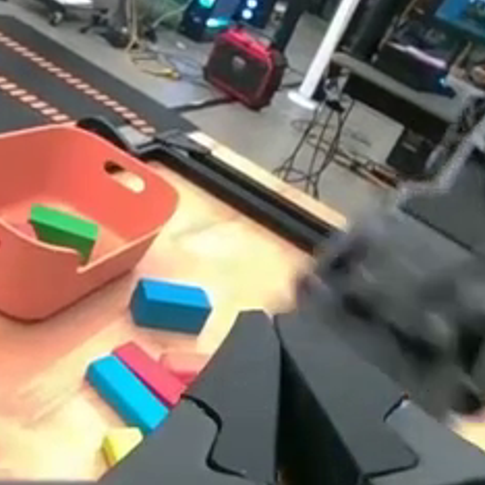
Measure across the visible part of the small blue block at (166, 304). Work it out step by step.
Physical size ≈ 6.5 cm
Endpoints: (131, 299), (208, 312)
Apparent size = √((208 − 131)² + (312 − 299)²) = 78 px
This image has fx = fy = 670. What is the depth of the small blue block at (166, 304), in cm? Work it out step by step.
Depth = focal length × physical size / apparent size = 670 × 6.5 / 78 = 55.8 cm
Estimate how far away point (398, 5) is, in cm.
120.5
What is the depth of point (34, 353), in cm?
47.9
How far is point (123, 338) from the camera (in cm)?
53.2
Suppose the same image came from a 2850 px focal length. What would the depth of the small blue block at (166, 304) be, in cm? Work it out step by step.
Depth = focal length × physical size / apparent size = 2850 × 6.5 / 78 = 237.5 cm
